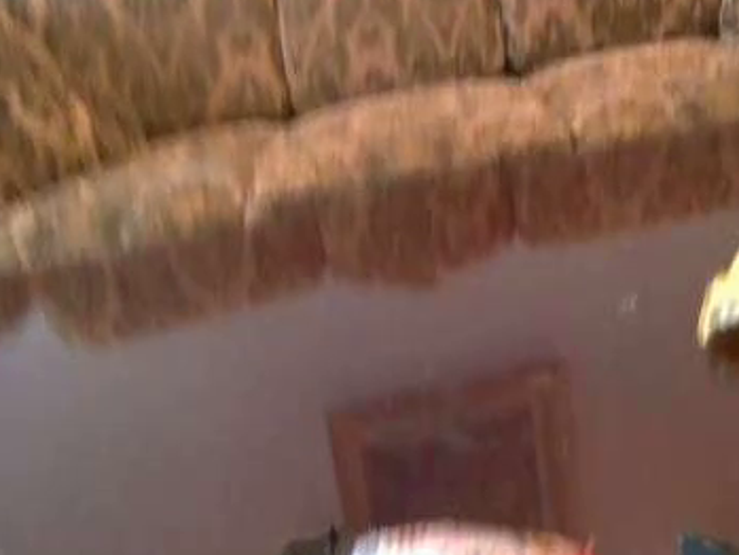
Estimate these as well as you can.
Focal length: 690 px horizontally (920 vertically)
Q: What's the distance from my viewpoint to the point at (x=51, y=45)?
[A] 3.6 metres
[B] 7.5 metres
[C] 1.7 metres
[D] 0.8 metres
A: [C]
Q: How much extra distance from the camera does the point at (x=113, y=147) have compared with the point at (x=373, y=276)?
[A] 1.0 metres
[B] 1.8 metres
A: [A]
Q: How far back from the point at (x=610, y=100) is the point at (x=401, y=77) along the optical axis?
[A] 1.3 metres
[B] 0.8 metres
[C] 0.5 metres
[D] 2.1 metres
A: [C]
Q: Measure how far the point at (x=53, y=399) and the point at (x=299, y=83) are from each other.
[A] 1.2 metres
[B] 0.7 metres
A: [A]
Q: Give the depth of the point at (x=299, y=83) relative to the camera.
[A] 1.7 metres
[B] 3.5 metres
A: [A]
